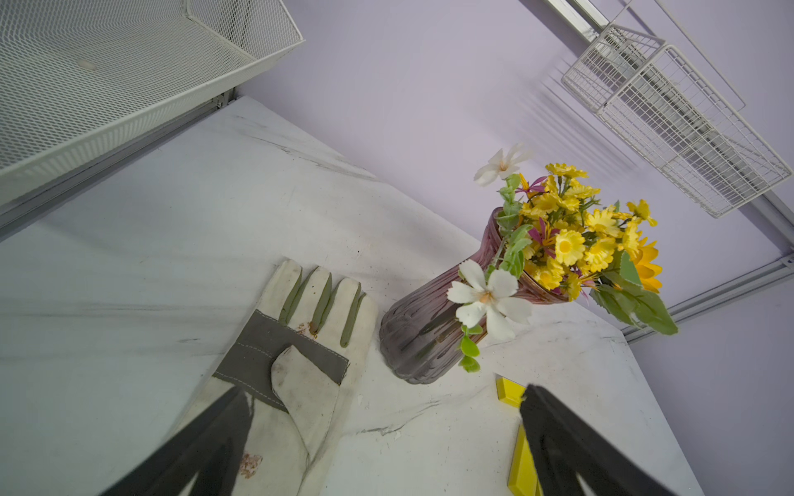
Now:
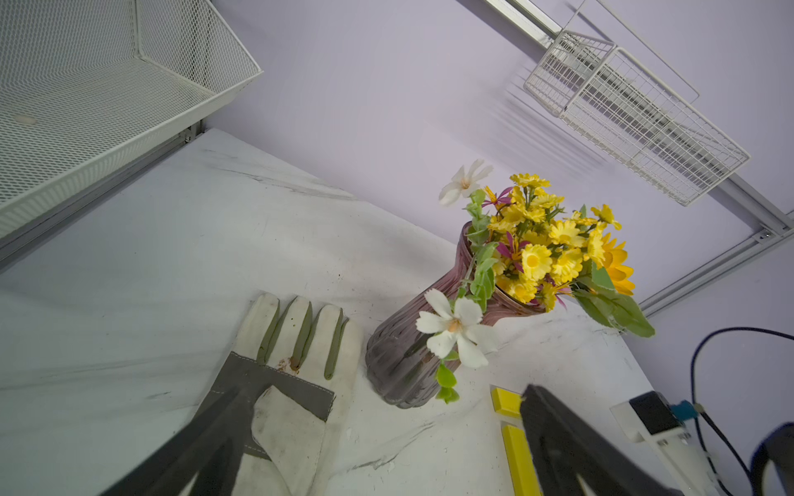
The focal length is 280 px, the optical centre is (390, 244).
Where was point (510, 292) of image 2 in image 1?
[536, 277]
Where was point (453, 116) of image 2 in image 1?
[485, 105]
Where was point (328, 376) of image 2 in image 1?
[343, 344]
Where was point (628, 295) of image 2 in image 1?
[654, 293]
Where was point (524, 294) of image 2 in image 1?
[549, 281]
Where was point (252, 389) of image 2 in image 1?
[273, 346]
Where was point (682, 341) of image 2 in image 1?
[692, 357]
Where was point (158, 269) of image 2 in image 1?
[191, 225]
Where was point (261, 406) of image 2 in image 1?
[281, 363]
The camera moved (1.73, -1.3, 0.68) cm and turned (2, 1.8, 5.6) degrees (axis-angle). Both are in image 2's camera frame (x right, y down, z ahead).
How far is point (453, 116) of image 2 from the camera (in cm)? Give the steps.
In image 1: (485, 105)
Lens distortion: small, but non-square pixels can throw off triangulation
Estimated depth ≈ 51.4 cm
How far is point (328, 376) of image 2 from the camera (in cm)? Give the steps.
In image 1: (343, 344)
Lens distortion: small, but non-square pixels can throw off triangulation
Estimated depth ≈ 32.7 cm
